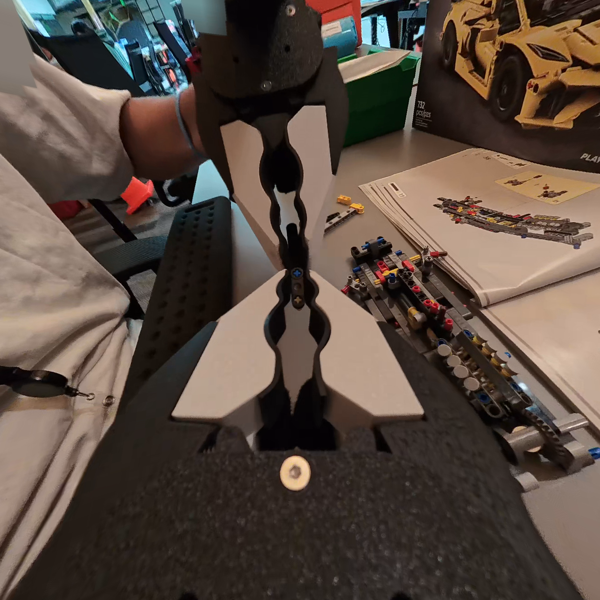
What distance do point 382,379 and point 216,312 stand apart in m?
0.219

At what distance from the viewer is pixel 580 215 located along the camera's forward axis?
0.234 meters

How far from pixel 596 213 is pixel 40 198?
55.1cm

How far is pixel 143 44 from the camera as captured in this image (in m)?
4.224

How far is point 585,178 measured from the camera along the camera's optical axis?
271 mm

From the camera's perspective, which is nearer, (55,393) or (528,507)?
(528,507)

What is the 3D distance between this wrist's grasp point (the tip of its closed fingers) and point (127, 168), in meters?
0.335

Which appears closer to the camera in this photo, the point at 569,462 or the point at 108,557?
the point at 108,557

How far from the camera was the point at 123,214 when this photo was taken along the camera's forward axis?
223.6 centimetres

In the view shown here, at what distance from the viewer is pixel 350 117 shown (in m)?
0.457

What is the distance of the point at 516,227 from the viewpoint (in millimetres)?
257

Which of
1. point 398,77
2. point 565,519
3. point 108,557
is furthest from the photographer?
point 398,77

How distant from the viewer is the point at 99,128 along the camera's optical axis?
29.7cm

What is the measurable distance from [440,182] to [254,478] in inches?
16.45

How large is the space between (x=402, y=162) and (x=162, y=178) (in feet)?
1.217

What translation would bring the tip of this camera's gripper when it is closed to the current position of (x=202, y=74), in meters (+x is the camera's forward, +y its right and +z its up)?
(0.001, -0.059, 0.122)

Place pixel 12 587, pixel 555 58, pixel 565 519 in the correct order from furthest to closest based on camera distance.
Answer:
pixel 555 58, pixel 12 587, pixel 565 519

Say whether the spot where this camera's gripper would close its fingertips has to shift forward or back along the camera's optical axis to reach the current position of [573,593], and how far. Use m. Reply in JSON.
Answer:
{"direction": "back", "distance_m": 0.113}

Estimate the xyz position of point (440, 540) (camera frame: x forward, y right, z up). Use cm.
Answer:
(4.1, 2.3, -3.9)

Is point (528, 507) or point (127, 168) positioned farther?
point (127, 168)

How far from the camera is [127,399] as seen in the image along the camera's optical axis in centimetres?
21.5

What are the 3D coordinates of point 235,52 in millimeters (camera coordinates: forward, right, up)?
(147, -38, 144)

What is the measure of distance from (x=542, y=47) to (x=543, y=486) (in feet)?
1.422

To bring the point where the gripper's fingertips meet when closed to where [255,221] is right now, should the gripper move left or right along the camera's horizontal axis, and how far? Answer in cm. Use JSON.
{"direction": "left", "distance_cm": 2.7}

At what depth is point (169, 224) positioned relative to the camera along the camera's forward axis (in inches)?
75.86

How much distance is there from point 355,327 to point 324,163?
4.41 inches

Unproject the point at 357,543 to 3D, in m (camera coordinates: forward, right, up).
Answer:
(0.041, 0.009, -0.040)
